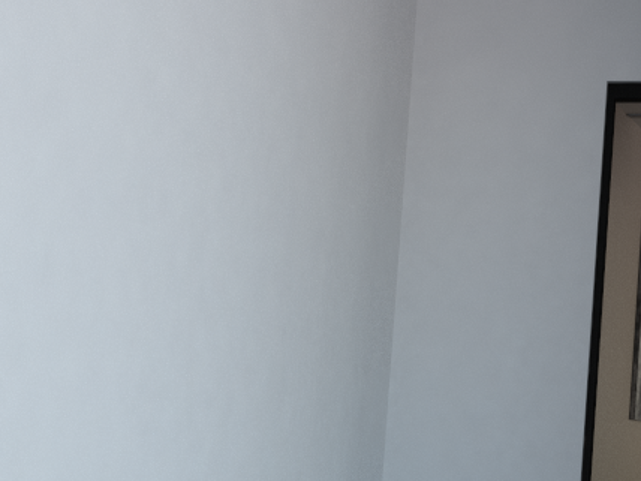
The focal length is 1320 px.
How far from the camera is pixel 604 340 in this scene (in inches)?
274

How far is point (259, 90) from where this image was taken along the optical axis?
3.66 meters

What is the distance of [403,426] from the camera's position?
16.9 ft

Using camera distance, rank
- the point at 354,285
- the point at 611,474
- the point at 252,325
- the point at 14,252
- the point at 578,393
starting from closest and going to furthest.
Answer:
1. the point at 14,252
2. the point at 252,325
3. the point at 354,285
4. the point at 578,393
5. the point at 611,474

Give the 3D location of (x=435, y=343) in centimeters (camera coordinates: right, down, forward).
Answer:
(45, 41, 516)

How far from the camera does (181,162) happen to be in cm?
316

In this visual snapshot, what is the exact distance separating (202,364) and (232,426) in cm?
29

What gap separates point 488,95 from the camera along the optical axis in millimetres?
5245

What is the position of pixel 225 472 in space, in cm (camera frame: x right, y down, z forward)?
(-26, 62, 349)

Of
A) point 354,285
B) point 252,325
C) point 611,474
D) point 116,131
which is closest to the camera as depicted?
point 116,131

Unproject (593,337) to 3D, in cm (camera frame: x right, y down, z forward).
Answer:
(104, 37, 501)

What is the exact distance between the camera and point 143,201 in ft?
9.69

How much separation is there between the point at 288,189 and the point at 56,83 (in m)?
1.42

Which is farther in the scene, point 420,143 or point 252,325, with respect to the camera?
point 420,143

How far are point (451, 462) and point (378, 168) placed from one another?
117cm

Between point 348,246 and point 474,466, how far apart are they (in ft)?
3.59

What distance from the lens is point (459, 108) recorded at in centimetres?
527

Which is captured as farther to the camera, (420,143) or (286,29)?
(420,143)

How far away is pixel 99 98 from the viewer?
9.00ft

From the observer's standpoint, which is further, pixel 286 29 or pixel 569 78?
pixel 569 78

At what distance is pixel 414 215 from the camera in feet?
17.3

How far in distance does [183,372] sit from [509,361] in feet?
7.05

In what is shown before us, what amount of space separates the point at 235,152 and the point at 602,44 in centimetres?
216
